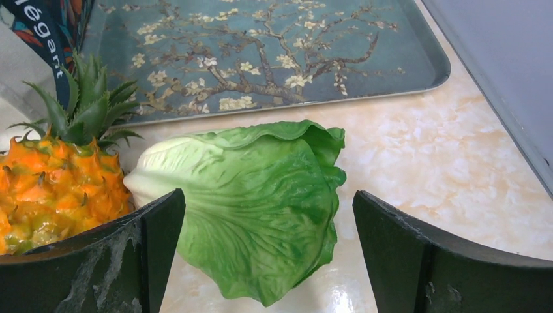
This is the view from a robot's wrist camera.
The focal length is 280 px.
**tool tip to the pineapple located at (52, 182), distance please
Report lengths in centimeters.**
15.1 cm

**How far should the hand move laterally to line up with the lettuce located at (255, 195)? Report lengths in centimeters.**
Left: 1.0 cm

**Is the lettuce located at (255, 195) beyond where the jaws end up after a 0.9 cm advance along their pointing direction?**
Yes

